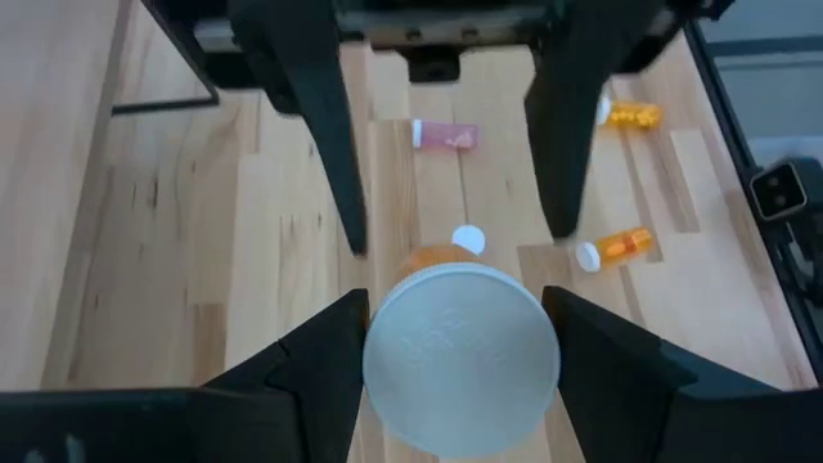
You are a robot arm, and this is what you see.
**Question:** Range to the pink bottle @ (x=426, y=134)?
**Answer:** About 42.0 cm.

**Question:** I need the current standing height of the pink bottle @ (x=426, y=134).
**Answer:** It's 1.8 cm tall.

